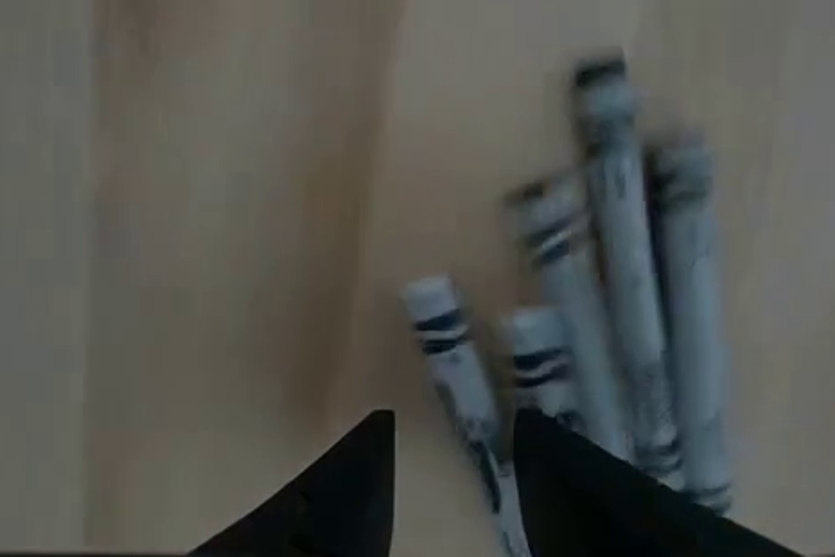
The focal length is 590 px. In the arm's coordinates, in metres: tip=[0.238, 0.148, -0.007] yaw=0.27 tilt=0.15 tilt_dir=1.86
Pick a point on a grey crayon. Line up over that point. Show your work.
Grey crayon: at (679, 159)
Spot straight below the gripper: (458, 418)
Error right in the picture ≈ 0.037 m
Error up in the picture ≈ 0.048 m
Picture right, in the arm's axes = (cos(yaw), sin(yaw)) = (cos(0.27), sin(0.27)) = (0.964, 0.267)
Picture up, in the arm's axes = (-sin(yaw), cos(yaw)) = (-0.267, 0.964)
Move = error right × picture right + error up × picture up = 0.037 × (0.964, 0.267) + 0.048 × (-0.267, 0.964) = (0.023, 0.056) m
New position = tip + move = (0.238, 0.148) + (0.023, 0.056) = (0.261, 0.204) m
Distance to move = √(0.023² + 0.056²) = 0.061 m
Already lined up (within 0.02 m)? 0.061 ≥ 0.02, so no
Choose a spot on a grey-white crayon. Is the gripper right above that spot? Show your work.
Grey-white crayon: at (604, 96)
Spot straight below the gripper: (458, 418)
Error right in the picture ≈ 0.024 m
Error up in the picture ≈ 0.059 m
Picture right, in the arm's axes = (cos(yaw), sin(yaw)) = (cos(0.27), sin(0.27)) = (0.964, 0.267)
Picture up, in the arm's axes = (-sin(yaw), cos(yaw)) = (-0.267, 0.964)
Move = error right × picture right + error up × picture up = 0.024 × (0.964, 0.267) + 0.059 × (-0.267, 0.964) = (0.007, 0.063) m
New position = tip + move = (0.238, 0.148) + (0.007, 0.063) = (0.245, 0.211) m
Distance to move = √(0.007² + 0.063²) = 0.063 m
Lined up (within 0.02 m)? 0.063 ≥ 0.02, so no
